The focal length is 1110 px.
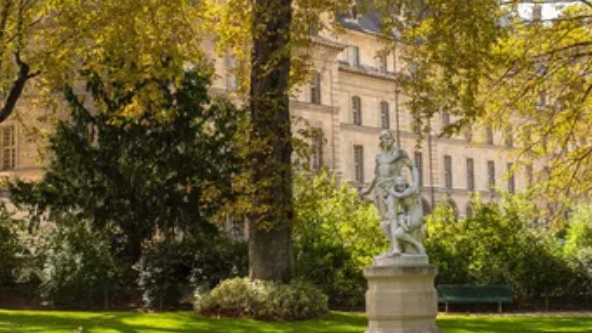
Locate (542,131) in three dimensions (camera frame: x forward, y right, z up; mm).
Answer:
(25512, 5667, 800)

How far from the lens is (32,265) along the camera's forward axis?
26.1 m

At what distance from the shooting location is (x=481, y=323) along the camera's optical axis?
2372cm

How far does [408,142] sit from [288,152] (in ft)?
154

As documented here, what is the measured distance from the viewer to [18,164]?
52.1m

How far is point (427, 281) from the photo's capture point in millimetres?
16136

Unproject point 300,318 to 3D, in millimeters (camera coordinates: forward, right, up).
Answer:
(22092, 87, -2986)

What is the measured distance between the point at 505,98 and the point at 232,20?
6545 millimetres

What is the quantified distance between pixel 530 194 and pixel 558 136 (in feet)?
7.61

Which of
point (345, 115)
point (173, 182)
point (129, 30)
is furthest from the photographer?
point (345, 115)

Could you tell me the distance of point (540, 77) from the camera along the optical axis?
2469 centimetres

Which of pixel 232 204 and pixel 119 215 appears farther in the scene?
pixel 119 215

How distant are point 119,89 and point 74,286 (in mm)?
4530

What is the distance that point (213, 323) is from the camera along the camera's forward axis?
21.4 meters

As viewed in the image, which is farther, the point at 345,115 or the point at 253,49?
the point at 345,115

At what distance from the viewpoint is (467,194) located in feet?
243

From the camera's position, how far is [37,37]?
26960mm

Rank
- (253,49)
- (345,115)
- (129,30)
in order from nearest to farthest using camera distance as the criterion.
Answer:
(129,30) < (253,49) < (345,115)

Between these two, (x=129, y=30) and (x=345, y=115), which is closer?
(x=129, y=30)

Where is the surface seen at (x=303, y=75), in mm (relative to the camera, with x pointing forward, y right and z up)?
(23447, 165, 1911)

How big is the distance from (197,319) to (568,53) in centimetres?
1022

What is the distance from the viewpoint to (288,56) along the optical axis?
2147 cm

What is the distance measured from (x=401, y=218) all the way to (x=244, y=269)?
354 inches
